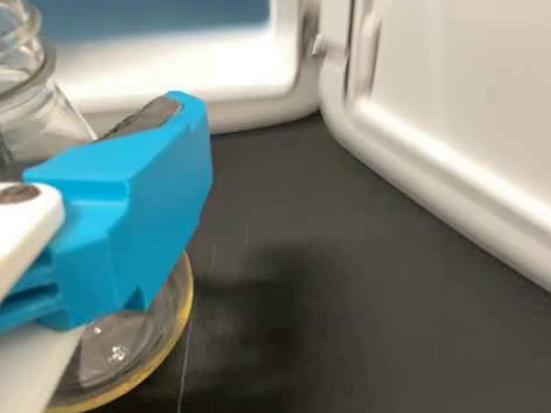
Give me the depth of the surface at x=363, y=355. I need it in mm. 219 millimeters.
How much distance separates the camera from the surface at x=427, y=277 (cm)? Somewhere near 25.0 centimeters.
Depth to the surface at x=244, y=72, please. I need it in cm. That's 34.8 centimeters.
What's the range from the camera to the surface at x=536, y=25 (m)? The depth is 0.194 meters.
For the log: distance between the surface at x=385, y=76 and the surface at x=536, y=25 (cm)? Just about 8.9 centimeters.
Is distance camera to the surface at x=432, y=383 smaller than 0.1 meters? No
